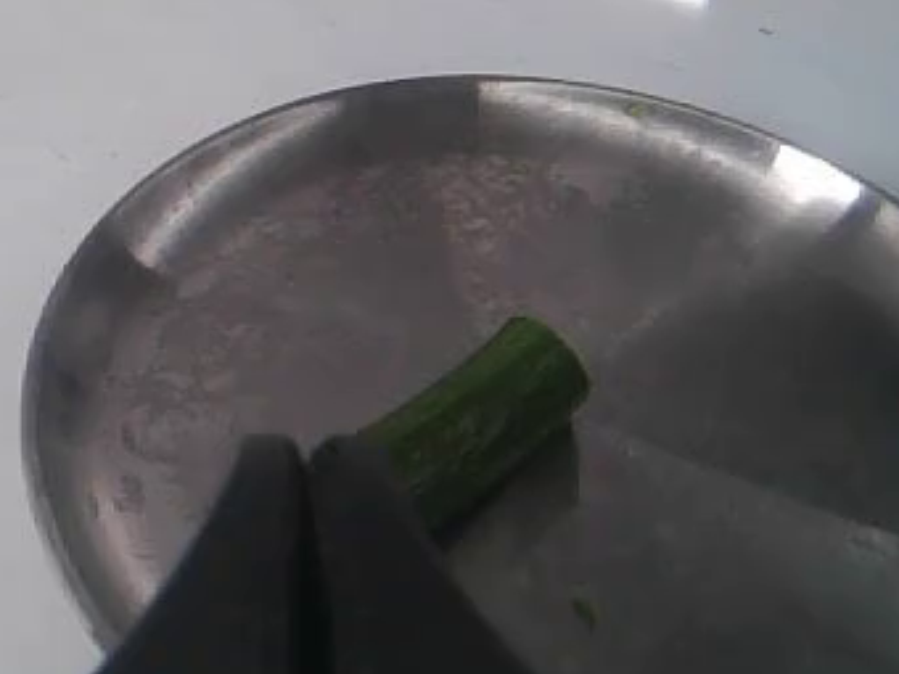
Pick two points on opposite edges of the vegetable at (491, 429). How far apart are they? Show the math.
Actual span: about 2.8 cm
Opposite edges: (448, 371), (521, 469)
Span in pixels = sqrt((521 - 448)^2 + (469 - 371)^2) = 122 px
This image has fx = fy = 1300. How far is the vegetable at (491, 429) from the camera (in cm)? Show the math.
Distance = focal length * actual span / span in pixels = 1300 * 2.8 / 122 = 29.8 cm
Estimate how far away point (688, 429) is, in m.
0.32
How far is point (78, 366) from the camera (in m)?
0.33
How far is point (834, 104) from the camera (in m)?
0.45
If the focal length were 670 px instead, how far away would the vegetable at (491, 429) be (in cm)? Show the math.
Distance = focal length * actual span / span in pixels = 670 * 2.8 / 122 = 15.4 cm
